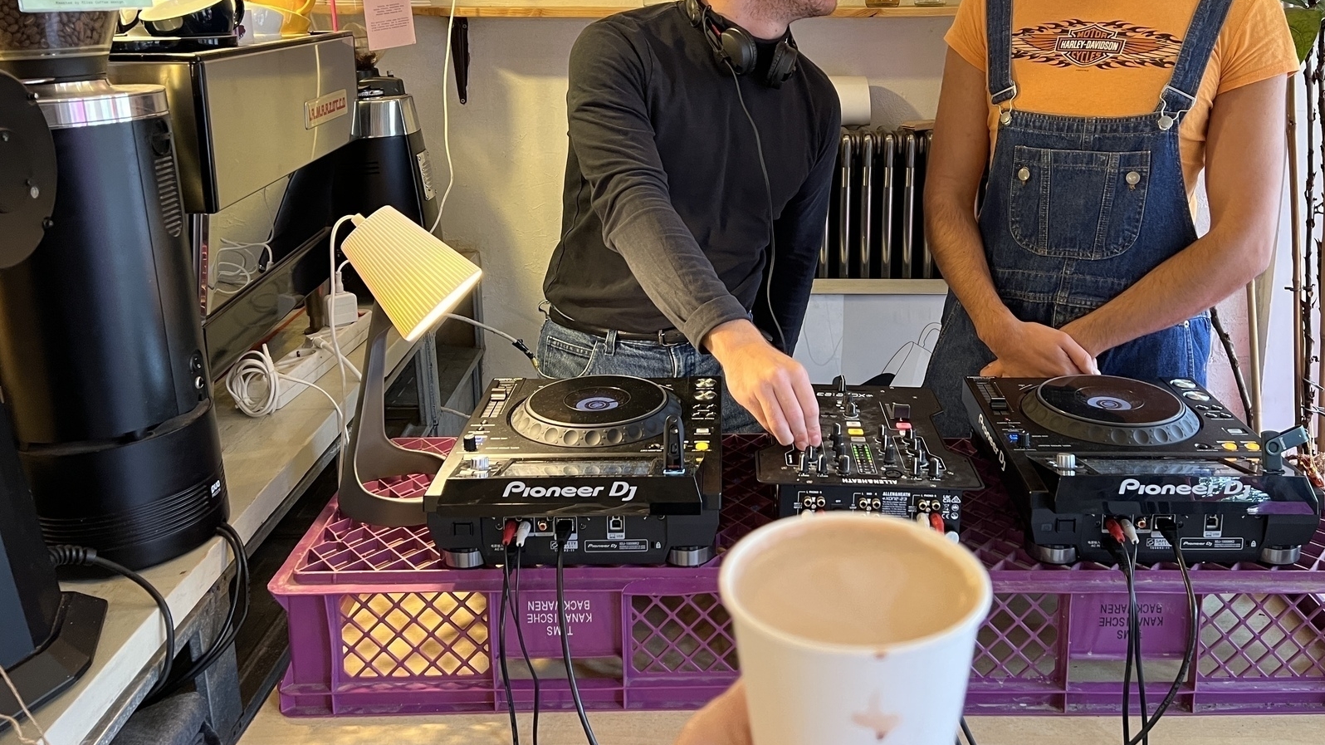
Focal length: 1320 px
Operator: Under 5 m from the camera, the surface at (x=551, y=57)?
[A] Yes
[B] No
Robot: A
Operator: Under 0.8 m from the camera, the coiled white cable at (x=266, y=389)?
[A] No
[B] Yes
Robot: A
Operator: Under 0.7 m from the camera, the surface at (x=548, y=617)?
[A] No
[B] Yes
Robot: A
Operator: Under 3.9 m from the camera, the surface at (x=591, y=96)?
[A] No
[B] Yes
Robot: B
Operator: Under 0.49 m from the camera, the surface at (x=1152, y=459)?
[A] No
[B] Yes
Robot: A
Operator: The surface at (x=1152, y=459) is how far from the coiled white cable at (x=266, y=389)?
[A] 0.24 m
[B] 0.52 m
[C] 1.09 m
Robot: C
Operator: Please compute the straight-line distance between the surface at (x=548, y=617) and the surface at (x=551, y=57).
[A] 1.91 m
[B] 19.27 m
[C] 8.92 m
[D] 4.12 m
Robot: A
